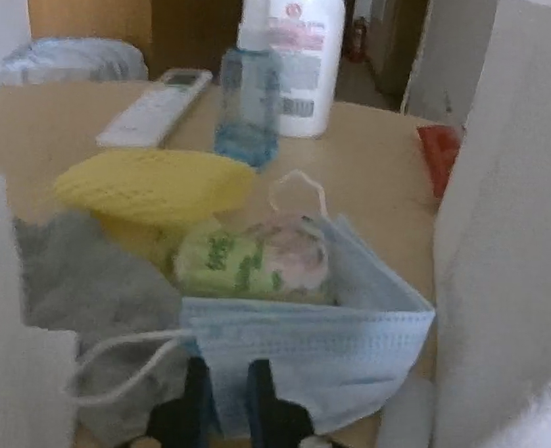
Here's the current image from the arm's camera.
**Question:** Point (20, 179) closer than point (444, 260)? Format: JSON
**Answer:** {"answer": false}

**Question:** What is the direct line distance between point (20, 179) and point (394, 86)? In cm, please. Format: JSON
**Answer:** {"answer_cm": 276.6}

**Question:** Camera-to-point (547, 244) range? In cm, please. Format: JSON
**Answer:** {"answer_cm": 10.2}

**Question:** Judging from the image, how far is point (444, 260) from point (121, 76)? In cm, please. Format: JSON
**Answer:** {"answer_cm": 140.8}

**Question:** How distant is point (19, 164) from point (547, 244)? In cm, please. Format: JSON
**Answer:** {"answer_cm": 34.1}

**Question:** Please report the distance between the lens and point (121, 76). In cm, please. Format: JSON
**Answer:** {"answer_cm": 132.9}

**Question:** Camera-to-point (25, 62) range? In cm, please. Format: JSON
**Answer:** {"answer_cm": 125.0}

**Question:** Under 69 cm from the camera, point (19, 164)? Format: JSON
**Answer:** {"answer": true}

